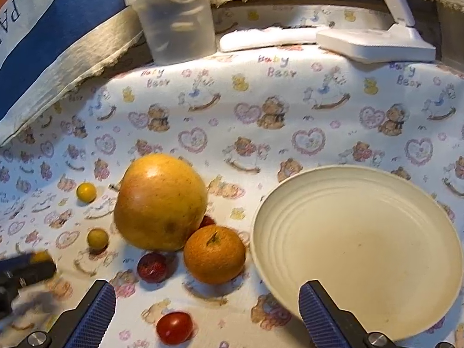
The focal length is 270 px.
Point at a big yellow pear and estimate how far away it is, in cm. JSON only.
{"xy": [162, 200], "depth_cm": 20.0}
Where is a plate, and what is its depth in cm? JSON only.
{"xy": [362, 231], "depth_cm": 21.9}
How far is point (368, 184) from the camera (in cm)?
25.0
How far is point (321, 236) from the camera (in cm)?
22.7
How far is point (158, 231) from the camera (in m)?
0.21
